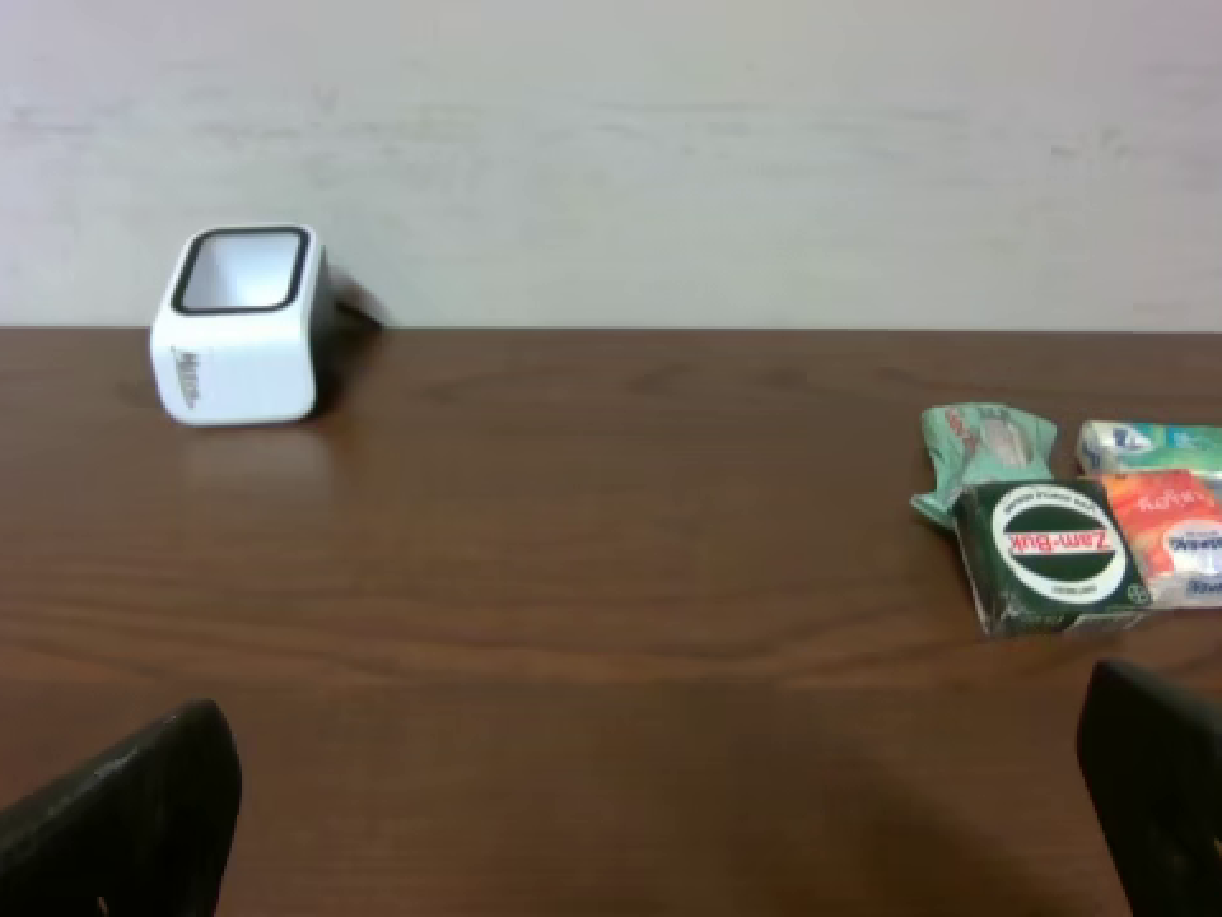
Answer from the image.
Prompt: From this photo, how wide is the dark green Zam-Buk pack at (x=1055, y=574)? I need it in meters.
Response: 0.064 meters

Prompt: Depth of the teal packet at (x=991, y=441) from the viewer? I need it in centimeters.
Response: 41.6 centimeters

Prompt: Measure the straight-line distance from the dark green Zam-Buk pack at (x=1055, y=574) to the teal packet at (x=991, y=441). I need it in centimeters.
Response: 9.8 centimeters

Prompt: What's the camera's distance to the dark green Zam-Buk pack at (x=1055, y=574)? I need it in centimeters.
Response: 33.6 centimeters

